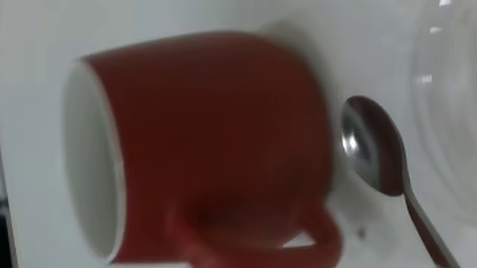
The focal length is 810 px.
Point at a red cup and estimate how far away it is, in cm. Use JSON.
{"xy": [198, 145], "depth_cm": 28.1}
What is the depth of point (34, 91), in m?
0.728
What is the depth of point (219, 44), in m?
0.309
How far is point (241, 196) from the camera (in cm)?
29.0
